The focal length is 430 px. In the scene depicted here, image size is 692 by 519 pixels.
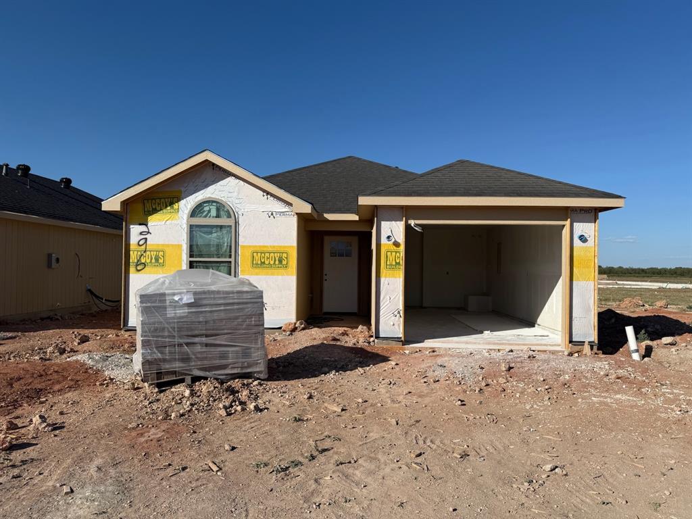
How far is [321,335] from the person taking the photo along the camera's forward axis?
881 centimetres

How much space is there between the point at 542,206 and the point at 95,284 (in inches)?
557

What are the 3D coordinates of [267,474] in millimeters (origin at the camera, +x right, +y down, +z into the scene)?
(-659, 1796, 3566)

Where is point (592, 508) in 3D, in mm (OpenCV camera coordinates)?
(1798, 1813, 3102)

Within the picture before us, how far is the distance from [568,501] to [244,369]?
13.6 feet

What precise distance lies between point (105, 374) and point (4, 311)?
7014 millimetres

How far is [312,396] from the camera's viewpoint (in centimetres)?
556

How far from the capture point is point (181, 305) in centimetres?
570

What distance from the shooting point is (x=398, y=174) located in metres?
14.7

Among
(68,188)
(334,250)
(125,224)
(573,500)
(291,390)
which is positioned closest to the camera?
(573,500)

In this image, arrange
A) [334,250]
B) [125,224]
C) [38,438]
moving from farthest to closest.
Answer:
[334,250]
[125,224]
[38,438]

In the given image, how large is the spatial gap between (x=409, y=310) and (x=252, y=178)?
7098 mm

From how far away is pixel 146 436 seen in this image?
4.27m

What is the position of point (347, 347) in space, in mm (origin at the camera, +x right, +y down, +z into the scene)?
(32, 1685, 8141)

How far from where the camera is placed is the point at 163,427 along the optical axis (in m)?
4.52

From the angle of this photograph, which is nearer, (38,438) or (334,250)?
(38,438)

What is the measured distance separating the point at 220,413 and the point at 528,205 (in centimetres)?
662

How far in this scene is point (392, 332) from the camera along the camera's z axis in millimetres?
8672

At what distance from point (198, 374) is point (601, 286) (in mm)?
35433

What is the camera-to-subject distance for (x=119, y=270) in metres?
16.3

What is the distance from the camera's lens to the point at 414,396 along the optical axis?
5703mm

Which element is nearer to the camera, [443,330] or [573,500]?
[573,500]

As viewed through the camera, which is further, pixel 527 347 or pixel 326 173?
pixel 326 173
